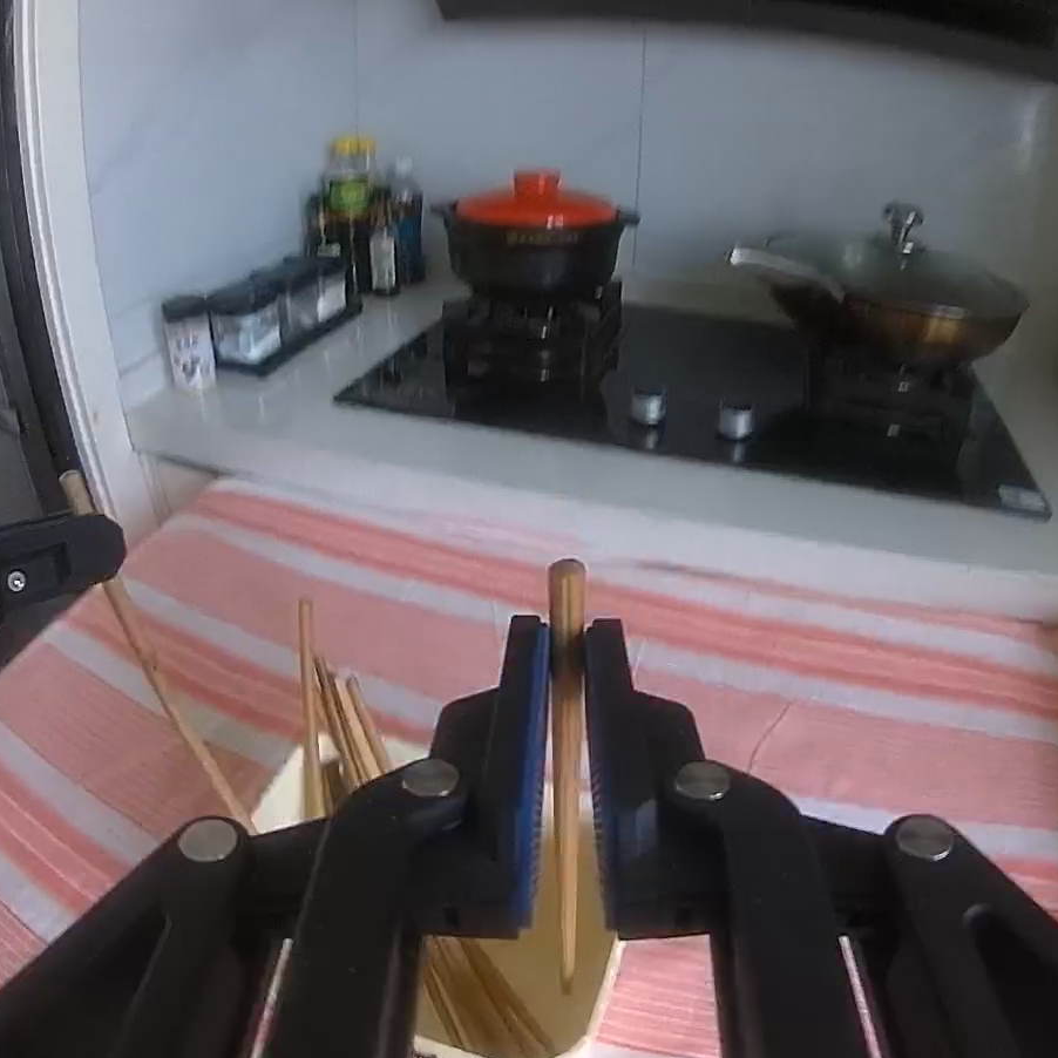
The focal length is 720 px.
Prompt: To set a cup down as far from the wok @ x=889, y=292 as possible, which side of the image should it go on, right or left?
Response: left

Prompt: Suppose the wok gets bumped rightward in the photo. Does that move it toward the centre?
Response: no

